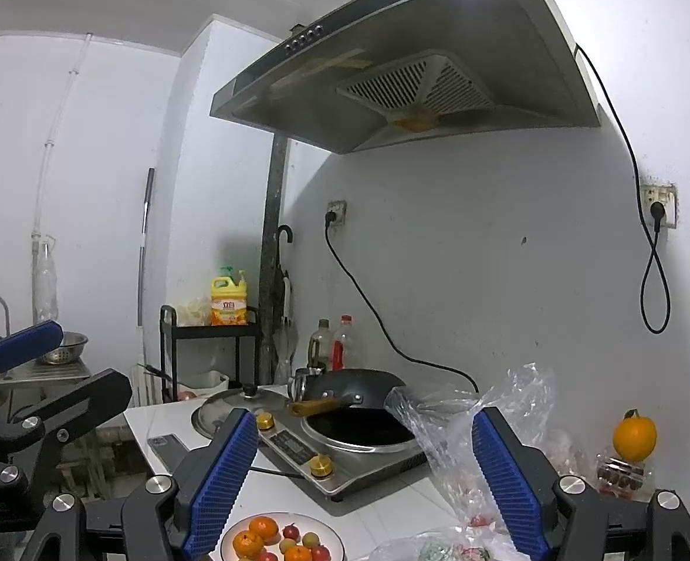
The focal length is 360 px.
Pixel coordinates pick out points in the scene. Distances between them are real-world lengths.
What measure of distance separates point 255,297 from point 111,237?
2.618 feet

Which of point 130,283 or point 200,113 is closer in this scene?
point 200,113

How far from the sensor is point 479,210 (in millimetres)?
889

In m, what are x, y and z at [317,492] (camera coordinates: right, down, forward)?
(-0.059, 0.405, 0.610)

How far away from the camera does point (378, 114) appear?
3.151 ft

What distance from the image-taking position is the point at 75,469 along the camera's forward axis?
4.012 ft

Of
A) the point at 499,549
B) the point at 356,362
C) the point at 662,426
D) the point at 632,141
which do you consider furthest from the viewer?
the point at 356,362

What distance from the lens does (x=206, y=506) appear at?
7.9 centimetres

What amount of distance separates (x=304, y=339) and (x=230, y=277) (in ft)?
1.255

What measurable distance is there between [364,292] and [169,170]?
99.9 centimetres

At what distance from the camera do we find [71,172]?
4.293 feet

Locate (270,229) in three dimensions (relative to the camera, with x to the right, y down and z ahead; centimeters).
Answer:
(-30.4, -21.1, 144.0)

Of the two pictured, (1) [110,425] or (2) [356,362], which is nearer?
(2) [356,362]

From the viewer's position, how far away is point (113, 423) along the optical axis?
143.5 centimetres

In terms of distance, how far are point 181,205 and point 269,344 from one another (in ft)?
2.195

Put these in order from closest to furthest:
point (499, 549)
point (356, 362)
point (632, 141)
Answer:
1. point (499, 549)
2. point (632, 141)
3. point (356, 362)

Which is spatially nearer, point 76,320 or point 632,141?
point 632,141

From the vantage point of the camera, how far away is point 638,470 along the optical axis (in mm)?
454

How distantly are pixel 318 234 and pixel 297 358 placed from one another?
0.492m

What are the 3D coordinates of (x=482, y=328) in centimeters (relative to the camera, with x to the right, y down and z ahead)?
(34.7, 11.7, 86.0)

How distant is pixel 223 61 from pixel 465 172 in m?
1.214

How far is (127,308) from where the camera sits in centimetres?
150.3

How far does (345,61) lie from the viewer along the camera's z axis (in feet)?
2.174
